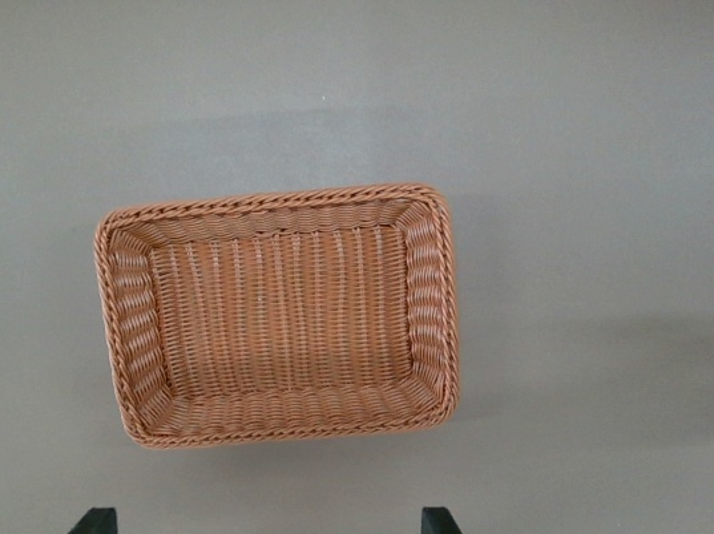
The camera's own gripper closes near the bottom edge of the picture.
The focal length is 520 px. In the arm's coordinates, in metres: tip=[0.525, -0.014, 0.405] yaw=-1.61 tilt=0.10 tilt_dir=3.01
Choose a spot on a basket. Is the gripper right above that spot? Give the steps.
Basket: pixel (279, 315)
Spot straight below the gripper: (296, 314)
Gap right in the image: about -0.018 m
Gap up in the image: about -0.002 m
Image right, in the arm's axes = (cos(yaw), sin(yaw)) = (cos(-1.61), sin(-1.61)) = (-0.039, -0.999)
Image up, in the arm's axes = (-sin(yaw), cos(yaw)) = (0.999, -0.039)
Move = gap right * image right + gap up * image up = -0.018 * (-0.039, -0.999) + (-0.002) * (0.999, -0.039) = (-0.001, 0.018) m
New position = tip + move = (0.525, -0.014) + (-0.001, 0.018) = (0.524, 0.004) m
Length of the move = sqrt((-0.001)^2 + 0.018^2) = 0.018 m
Lined up (within 0.02 m)? 0.018 < 0.02, so yes
